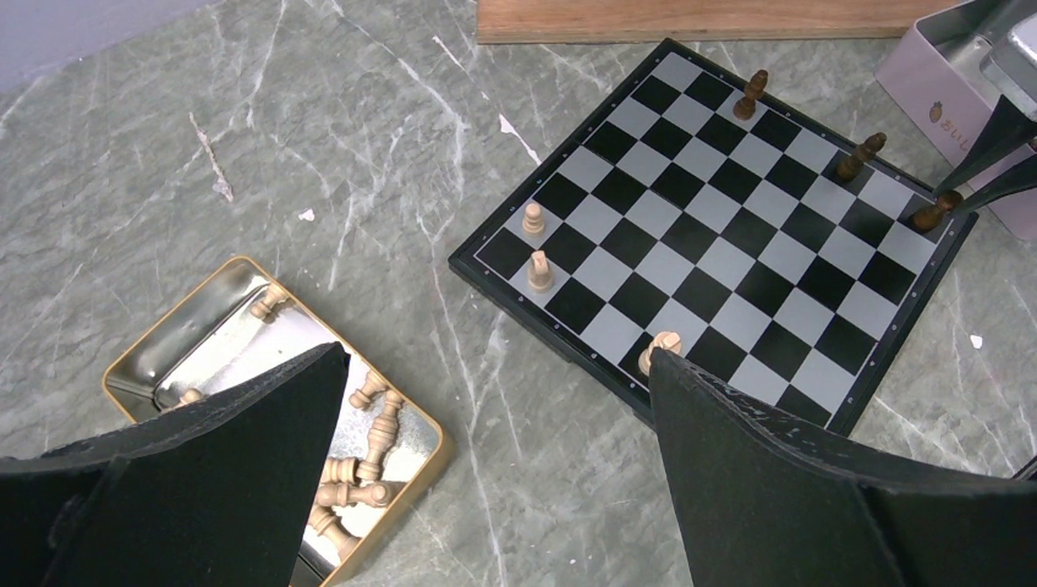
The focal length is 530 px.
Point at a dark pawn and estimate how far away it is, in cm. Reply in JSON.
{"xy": [870, 147], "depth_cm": 37.3}
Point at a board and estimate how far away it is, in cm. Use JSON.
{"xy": [711, 241], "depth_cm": 38.4}
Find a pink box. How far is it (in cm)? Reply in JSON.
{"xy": [934, 82], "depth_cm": 41.4}
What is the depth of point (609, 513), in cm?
33.3
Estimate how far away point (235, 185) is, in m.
0.426
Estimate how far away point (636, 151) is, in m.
0.415
